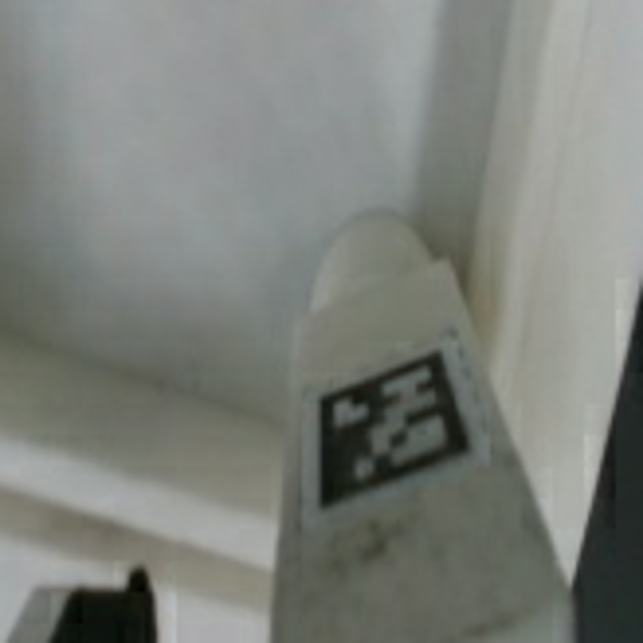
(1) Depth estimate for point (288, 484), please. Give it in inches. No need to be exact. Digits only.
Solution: 3
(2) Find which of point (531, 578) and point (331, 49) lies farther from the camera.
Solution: point (331, 49)
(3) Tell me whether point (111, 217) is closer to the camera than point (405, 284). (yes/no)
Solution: no
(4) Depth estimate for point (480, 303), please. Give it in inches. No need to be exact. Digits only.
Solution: 5
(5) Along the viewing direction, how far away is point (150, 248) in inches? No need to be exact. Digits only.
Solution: 6
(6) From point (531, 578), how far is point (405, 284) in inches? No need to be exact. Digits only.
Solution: 2
